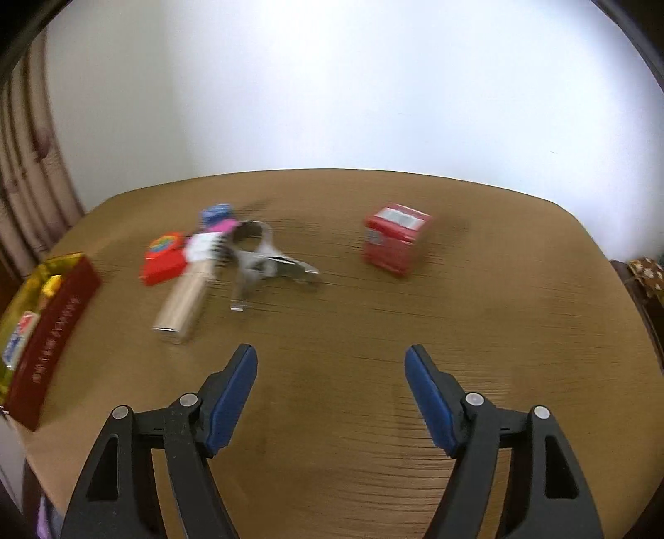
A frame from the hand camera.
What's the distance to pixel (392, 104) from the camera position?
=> 33.2 centimetres.
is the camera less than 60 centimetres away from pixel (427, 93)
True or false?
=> True.
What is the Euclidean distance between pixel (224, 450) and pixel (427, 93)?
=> 49.5 centimetres.
